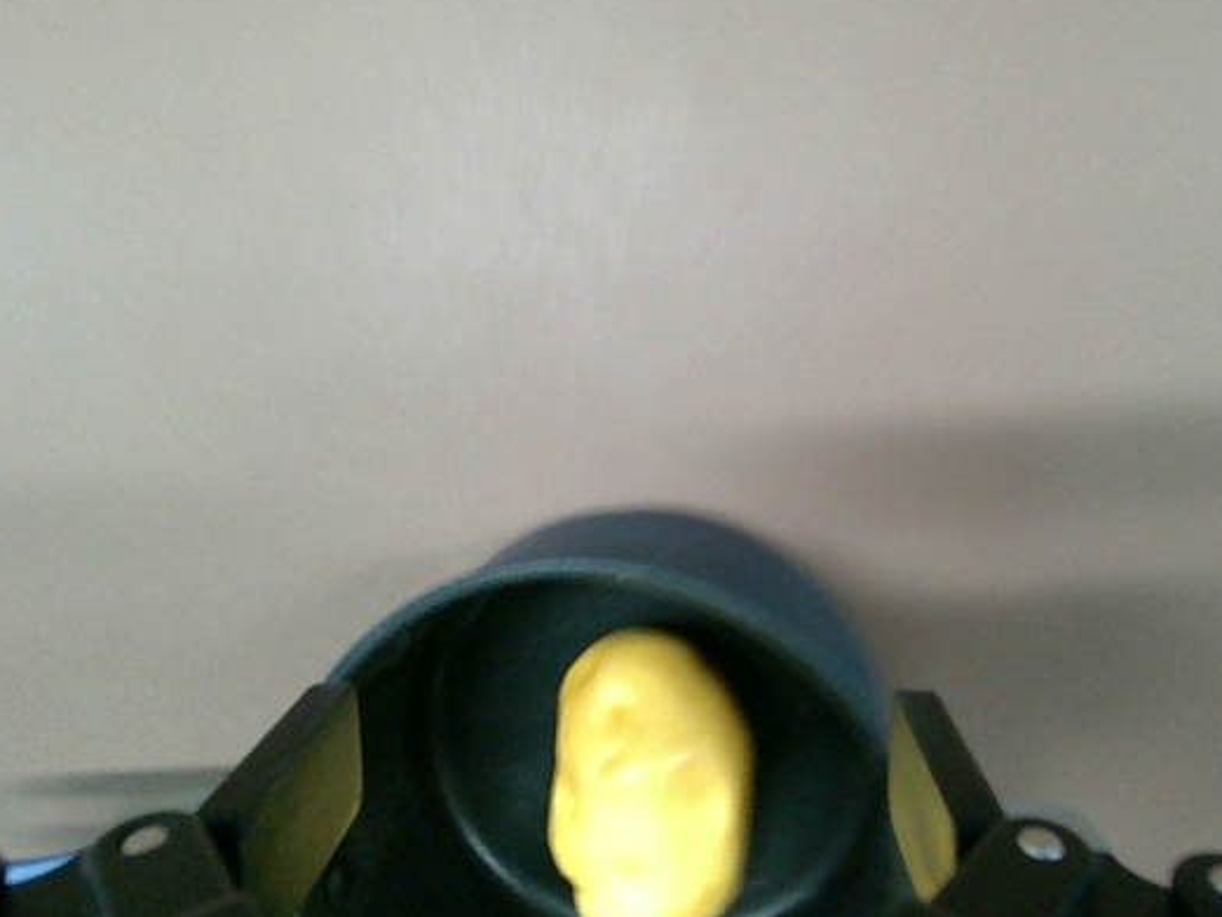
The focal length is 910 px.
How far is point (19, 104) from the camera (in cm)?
32.0
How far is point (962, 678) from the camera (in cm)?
29.2
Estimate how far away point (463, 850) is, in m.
0.310
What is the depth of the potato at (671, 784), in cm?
25.9
